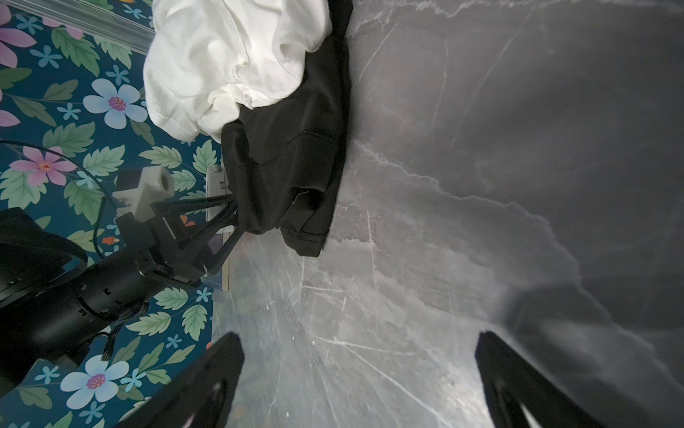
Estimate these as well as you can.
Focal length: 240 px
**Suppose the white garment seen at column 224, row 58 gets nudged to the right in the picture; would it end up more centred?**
Yes.

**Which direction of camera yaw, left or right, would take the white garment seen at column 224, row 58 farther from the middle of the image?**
Right.

